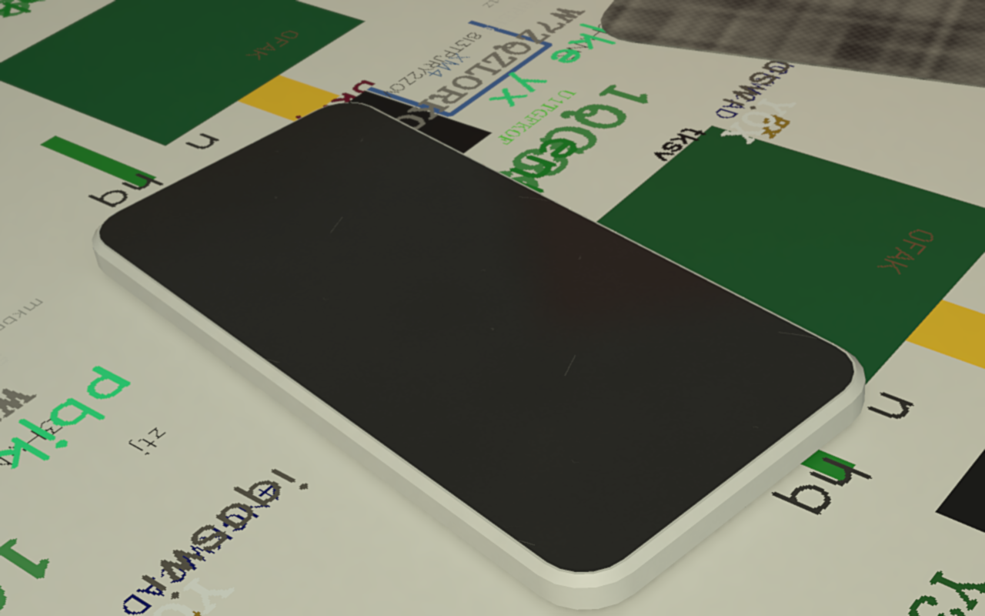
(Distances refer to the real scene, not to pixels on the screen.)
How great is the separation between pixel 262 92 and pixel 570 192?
9.5 centimetres

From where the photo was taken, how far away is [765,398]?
11.38 inches

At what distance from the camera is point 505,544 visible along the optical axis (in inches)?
10.56

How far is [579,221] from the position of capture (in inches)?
13.34

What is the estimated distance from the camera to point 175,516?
0.292m

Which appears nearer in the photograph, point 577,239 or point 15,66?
point 577,239

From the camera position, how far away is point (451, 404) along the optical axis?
0.972ft

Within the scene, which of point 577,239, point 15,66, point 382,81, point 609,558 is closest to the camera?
point 609,558

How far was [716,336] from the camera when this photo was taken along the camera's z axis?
0.304 m

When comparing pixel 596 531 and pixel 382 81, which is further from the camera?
pixel 382 81

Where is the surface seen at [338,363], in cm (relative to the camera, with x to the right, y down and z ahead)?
(-2.9, 1.0, 30.9)

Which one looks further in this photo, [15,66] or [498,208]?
[15,66]

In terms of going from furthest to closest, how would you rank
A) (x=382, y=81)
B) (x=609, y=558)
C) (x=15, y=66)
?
1. (x=15, y=66)
2. (x=382, y=81)
3. (x=609, y=558)

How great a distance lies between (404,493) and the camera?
11.33 inches

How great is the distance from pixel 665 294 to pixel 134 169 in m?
0.142

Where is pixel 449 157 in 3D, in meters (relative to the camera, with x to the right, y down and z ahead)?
(-0.009, -0.033, 0.364)

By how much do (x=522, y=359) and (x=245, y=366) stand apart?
0.055 meters

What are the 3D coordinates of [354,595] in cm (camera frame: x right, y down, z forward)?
(-2.3, 4.8, 27.3)

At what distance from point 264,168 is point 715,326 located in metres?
0.117

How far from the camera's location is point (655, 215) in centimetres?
35.2

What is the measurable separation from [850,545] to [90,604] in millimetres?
127

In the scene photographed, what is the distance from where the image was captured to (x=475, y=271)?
328 mm

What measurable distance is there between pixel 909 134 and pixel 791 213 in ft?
0.134
